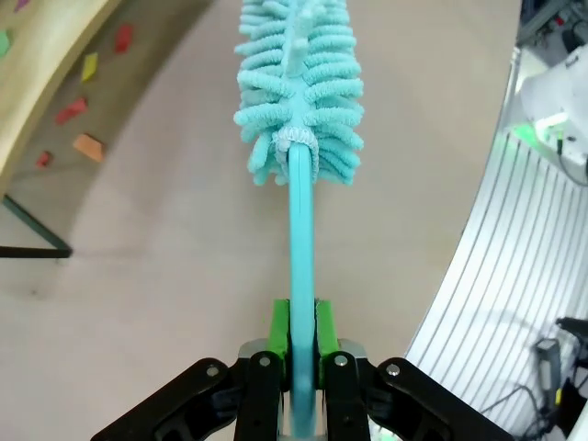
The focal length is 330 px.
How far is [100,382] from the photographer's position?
0.319 metres

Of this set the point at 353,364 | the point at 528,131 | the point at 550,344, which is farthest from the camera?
the point at 528,131

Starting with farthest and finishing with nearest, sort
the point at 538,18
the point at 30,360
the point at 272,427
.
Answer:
1. the point at 538,18
2. the point at 30,360
3. the point at 272,427

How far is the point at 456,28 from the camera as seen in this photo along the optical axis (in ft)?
1.280

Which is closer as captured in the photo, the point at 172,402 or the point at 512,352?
the point at 172,402

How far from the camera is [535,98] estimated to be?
499 millimetres

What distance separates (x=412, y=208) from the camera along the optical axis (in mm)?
362

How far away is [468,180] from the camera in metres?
0.371

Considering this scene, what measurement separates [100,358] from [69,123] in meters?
0.293

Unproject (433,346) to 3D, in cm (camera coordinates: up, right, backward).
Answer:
(-19.7, 22.1, -49.2)

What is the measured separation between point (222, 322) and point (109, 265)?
144 millimetres

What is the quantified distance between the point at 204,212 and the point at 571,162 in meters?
0.712

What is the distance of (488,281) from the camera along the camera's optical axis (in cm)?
51.0

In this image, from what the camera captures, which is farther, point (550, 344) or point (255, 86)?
point (550, 344)

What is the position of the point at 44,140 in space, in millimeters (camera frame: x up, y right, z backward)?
(113, -332, -336)

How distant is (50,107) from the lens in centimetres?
34.0

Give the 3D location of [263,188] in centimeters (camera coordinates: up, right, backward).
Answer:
(4.0, -3.7, -35.1)

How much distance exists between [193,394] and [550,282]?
687 mm

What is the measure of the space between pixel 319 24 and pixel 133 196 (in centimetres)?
27.9

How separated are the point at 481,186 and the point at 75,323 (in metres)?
0.642

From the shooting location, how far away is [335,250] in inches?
13.86

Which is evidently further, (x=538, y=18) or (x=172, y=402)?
(x=538, y=18)

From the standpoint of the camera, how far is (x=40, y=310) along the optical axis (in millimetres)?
318
